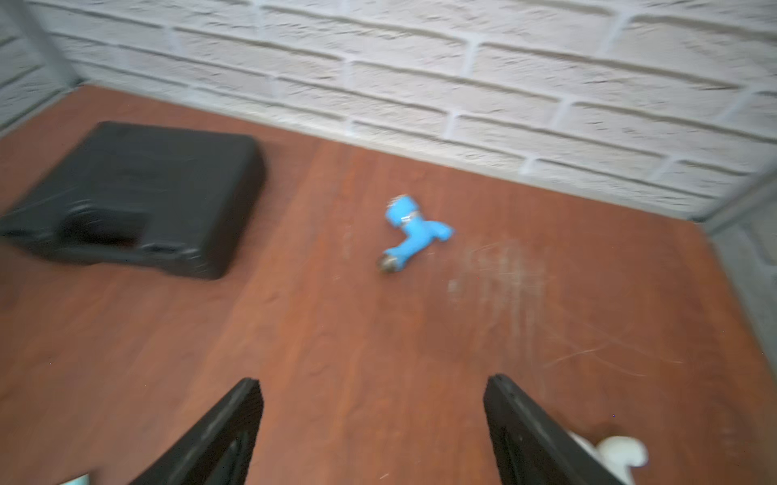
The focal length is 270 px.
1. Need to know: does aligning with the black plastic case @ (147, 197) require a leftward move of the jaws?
yes
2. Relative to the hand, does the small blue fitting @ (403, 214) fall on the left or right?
right
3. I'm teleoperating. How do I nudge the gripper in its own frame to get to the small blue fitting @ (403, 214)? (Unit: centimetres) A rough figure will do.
right 3, down 5, forward 28
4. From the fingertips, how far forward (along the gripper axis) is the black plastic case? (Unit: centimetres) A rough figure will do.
22
